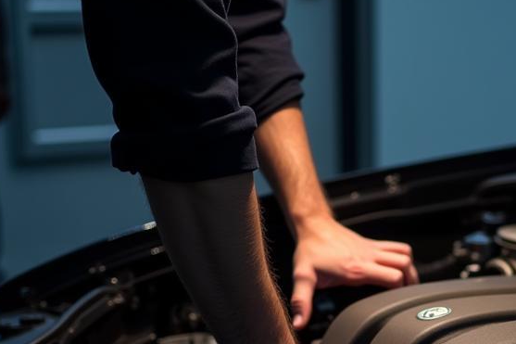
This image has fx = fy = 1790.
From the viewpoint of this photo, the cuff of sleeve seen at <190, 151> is 72.2 inches away.
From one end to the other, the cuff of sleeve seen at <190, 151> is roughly 5.7 inches.
